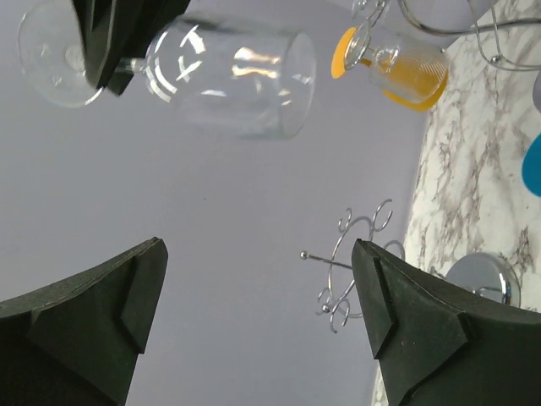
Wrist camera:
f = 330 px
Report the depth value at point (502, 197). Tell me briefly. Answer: Point (502, 197) has a depth from the camera of 0.557 metres.
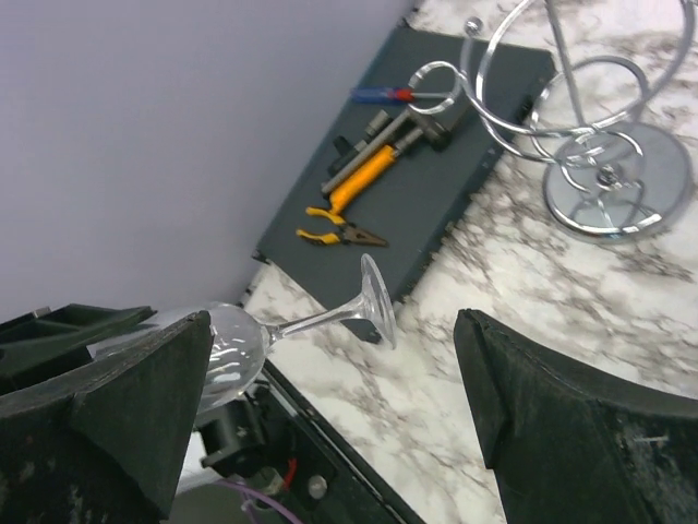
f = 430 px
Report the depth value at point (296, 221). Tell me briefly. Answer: Point (296, 221) has a depth from the camera of 0.708 metres.
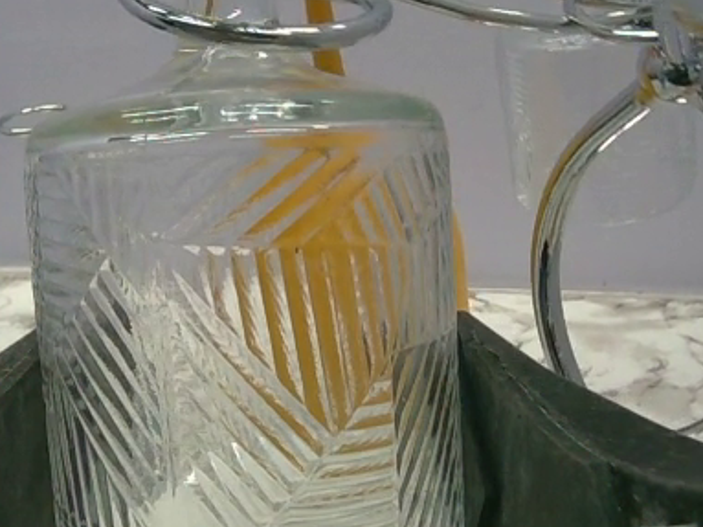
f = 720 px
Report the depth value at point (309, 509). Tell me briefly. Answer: Point (309, 509) has a depth from the camera of 0.089 metres.
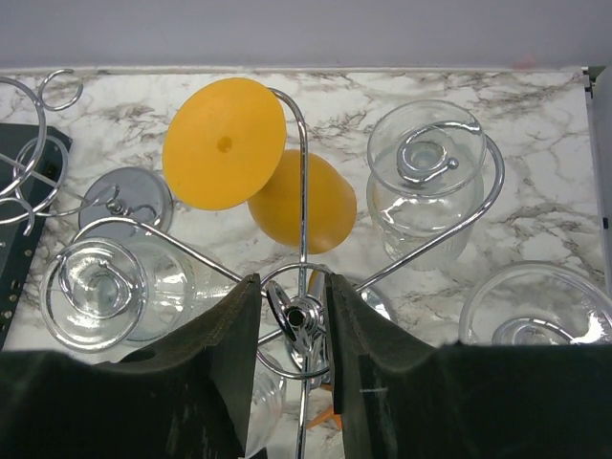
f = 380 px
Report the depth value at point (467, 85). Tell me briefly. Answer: Point (467, 85) has a depth from the camera of 0.564 metres.
